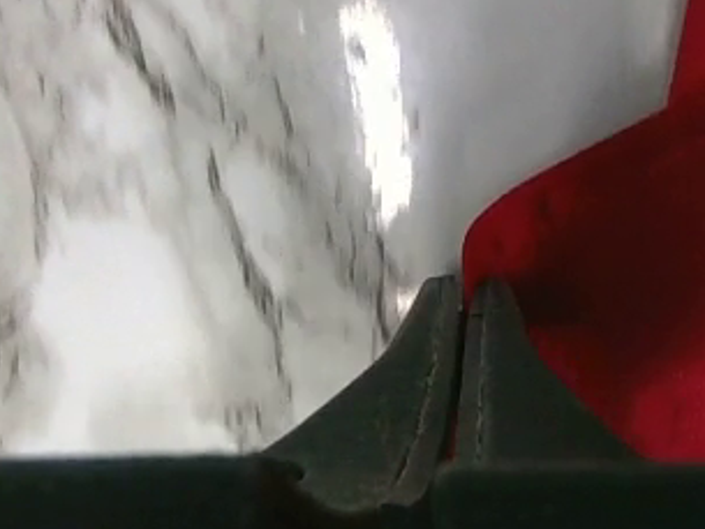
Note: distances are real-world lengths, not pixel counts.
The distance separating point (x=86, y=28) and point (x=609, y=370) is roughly 9.9 cm.
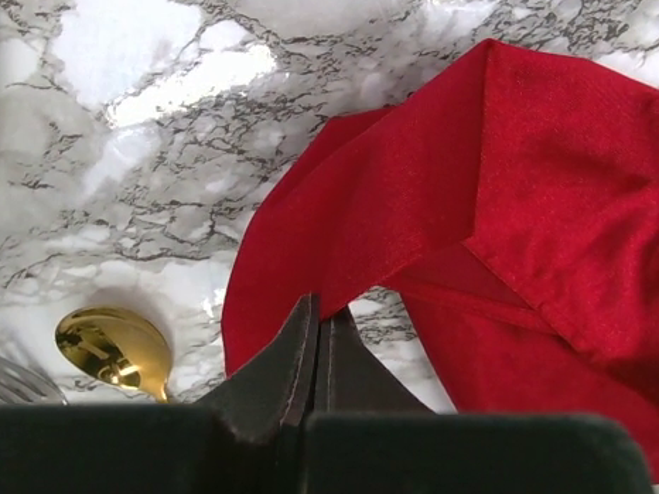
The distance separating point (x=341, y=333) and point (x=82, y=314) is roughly 14.9 cm.
